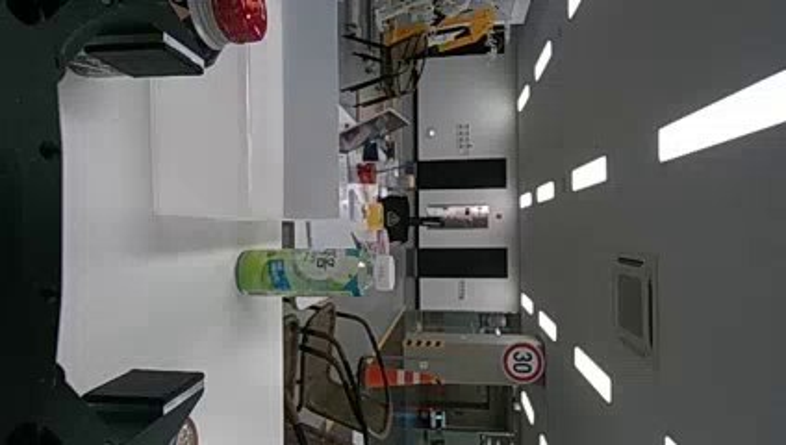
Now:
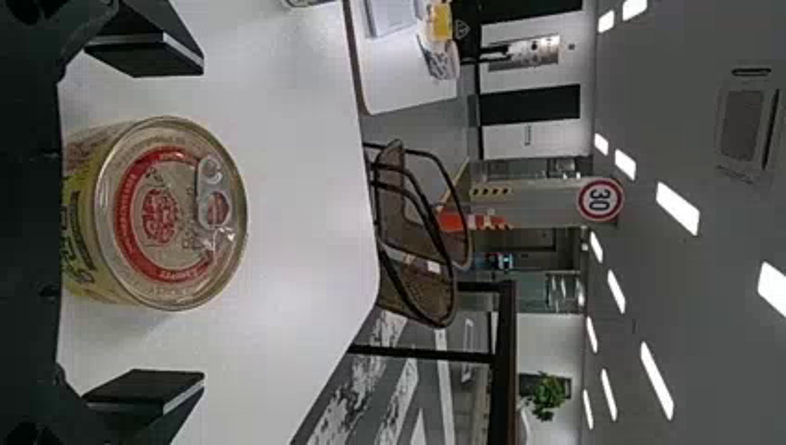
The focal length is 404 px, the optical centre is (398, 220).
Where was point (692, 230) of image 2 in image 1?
[606, 398]
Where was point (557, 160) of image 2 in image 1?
[488, 315]
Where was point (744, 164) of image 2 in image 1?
[637, 339]
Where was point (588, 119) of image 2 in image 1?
[515, 280]
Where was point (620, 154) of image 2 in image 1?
[543, 316]
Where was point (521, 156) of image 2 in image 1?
[455, 309]
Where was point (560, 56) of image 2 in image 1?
[490, 223]
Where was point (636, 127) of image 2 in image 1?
[554, 292]
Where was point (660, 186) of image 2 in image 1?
[577, 350]
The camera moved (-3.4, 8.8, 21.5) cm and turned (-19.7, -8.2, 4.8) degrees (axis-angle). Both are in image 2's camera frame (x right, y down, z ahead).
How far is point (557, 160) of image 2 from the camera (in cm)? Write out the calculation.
In image 1: (488, 315)
Lens distortion: small
Without the rotation = (488, 315) rotated by (19.7, 8.2, -4.8) degrees = (551, 165)
Disparity in x = 551 - 557 = -6 px, too small to triangulate
Estimated depth ≈ 793.8 cm
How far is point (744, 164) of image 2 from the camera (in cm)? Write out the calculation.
In image 1: (637, 339)
Lens distortion: small
Without the rotation = (637, 339) rotated by (19.7, 8.2, -4.8) degrees = (717, 177)
Disparity in x = 717 - 744 = -27 px
Pixels from centre = 717 - 398 = 319 px
Depth = (focal length · move right - pixels from centre · move ahead) / disparity = (404 · (-3.4) - 319 · 21.5) / (-27) = (-1373.6 - 6858.5) / (-27) = -8232.1 / (-27) = 304.9 cm
